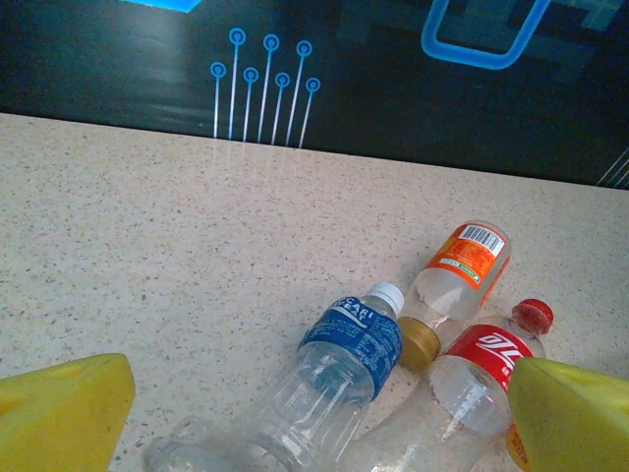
Query: Zoomed in at the bottom of this image and scrolling up, which of the blue-labelled bottle @ (344, 354) or the orange-labelled bottle @ (460, 267) comes into view first?
Result: the blue-labelled bottle
Query: Viewing this photo upside down, on which side of the blue-labelled bottle @ (344, 354) does the red-labelled bottle @ (486, 359) appear: right or left?
Result: left
Query: As a shutter curtain closes across the frame starting from the right, which is hidden last, the blue-labelled bottle @ (344, 354) or the orange-labelled bottle @ (460, 267)?
Result: the blue-labelled bottle
Query: Where would you grab the orange-labelled bottle @ (460, 267), its right or left side, to pull it in toward the middle of the image?
Result: left
